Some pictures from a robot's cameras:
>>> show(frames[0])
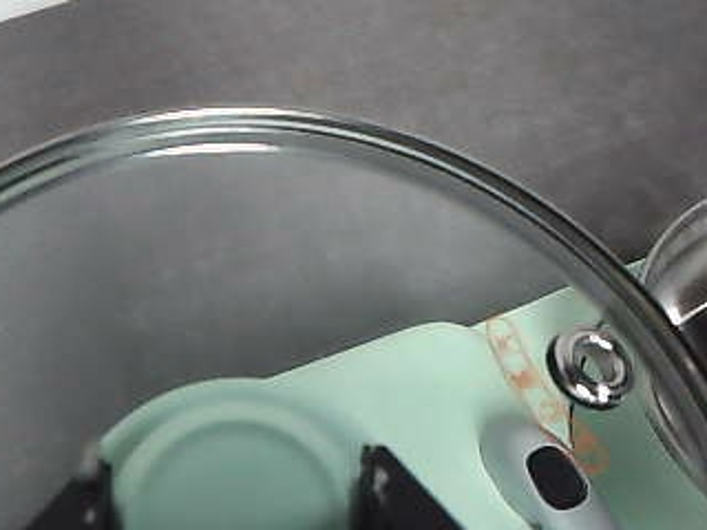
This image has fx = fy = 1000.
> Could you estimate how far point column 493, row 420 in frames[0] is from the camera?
The distance between the camera and point column 493, row 420 in frames[0] comes out to 391 millimeters.
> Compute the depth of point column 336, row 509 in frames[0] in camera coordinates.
Point column 336, row 509 in frames[0] sits 110 millimeters from the camera.
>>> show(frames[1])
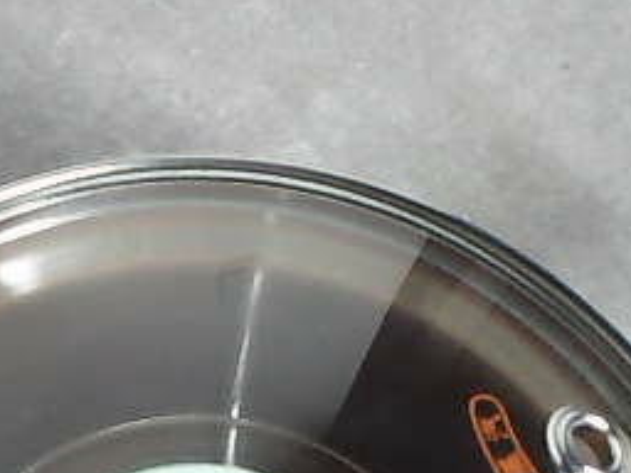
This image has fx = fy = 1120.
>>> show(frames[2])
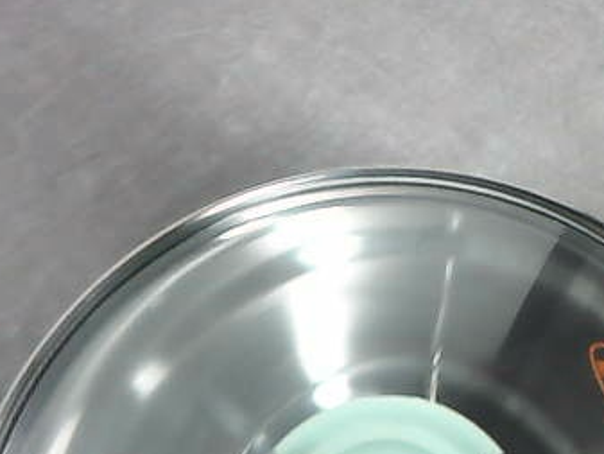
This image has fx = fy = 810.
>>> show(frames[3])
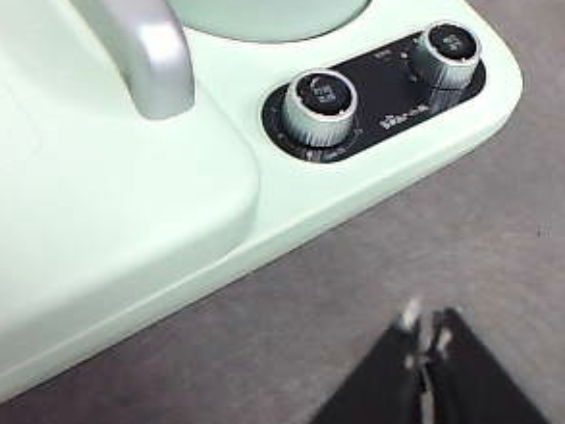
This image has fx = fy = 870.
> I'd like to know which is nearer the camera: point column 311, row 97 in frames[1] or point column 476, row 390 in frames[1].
When point column 311, row 97 in frames[1] and point column 476, row 390 in frames[1] are compared by distance to the camera, the closer is point column 476, row 390 in frames[1].
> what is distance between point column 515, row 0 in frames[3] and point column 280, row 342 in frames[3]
The 3D distance between point column 515, row 0 in frames[3] and point column 280, row 342 in frames[3] comes to 310 millimeters.
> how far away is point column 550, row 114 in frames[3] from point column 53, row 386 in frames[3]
The Euclidean distance from point column 53, row 386 in frames[3] to point column 550, row 114 in frames[3] measures 320 millimeters.
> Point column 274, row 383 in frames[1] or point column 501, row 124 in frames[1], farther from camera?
Of point column 274, row 383 in frames[1] and point column 501, row 124 in frames[1], the more distant from the viewpoint is point column 501, row 124 in frames[1].
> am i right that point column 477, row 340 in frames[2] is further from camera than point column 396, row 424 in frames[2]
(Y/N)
Y
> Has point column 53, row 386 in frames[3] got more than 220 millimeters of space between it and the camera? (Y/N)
Y
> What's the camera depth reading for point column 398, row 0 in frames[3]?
Point column 398, row 0 in frames[3] lies at roughly 473 millimeters from the camera.
